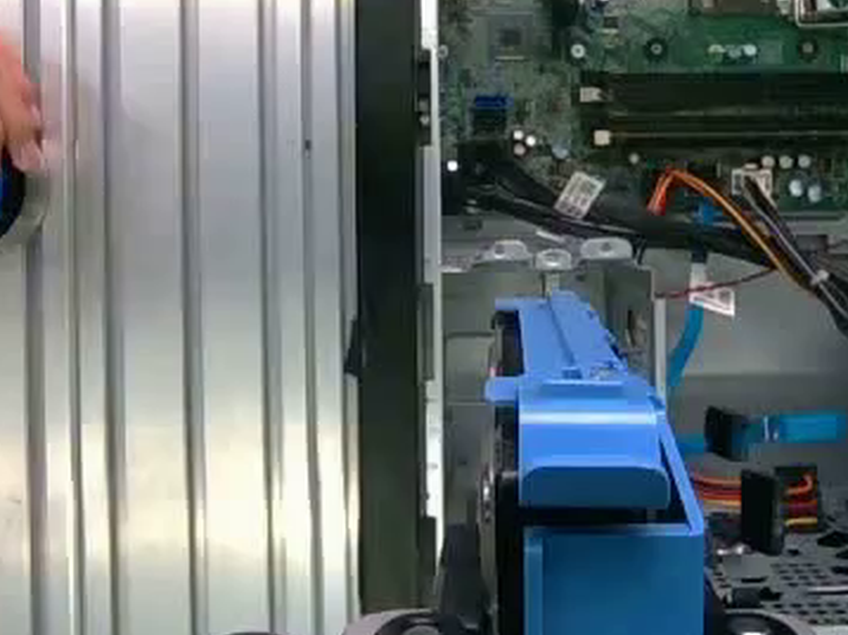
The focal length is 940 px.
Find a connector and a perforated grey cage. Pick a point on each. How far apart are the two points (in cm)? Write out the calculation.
Connector: pixel (763, 508), depth: about 29.7 cm
Perforated grey cage: pixel (846, 565), depth: about 39.8 cm
Difference in the image plane: about 8.5 cm
Depth difference = 39.8 - 29.7 = 10.1 cm
Straight-line distance = sqrt(difference in the image plane^2 + depth difference^2) = sqrt(8.5^2 + 10.1^2) = 13.2 cm
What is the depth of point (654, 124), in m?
0.45
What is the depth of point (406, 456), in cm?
30.1
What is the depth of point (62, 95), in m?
0.48
